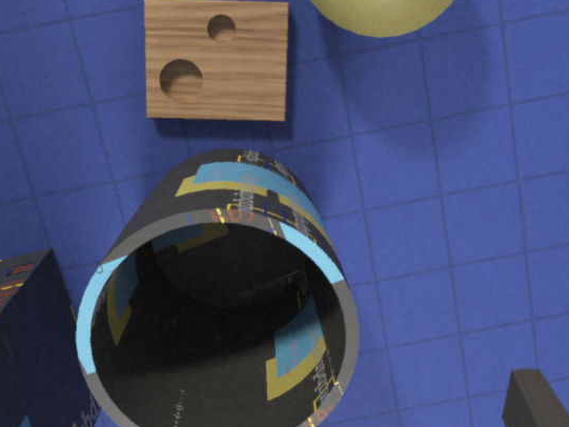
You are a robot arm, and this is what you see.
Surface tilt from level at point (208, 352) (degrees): 87
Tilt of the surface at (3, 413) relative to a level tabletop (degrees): 90
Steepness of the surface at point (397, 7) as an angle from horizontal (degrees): 40
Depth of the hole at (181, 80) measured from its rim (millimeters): 8
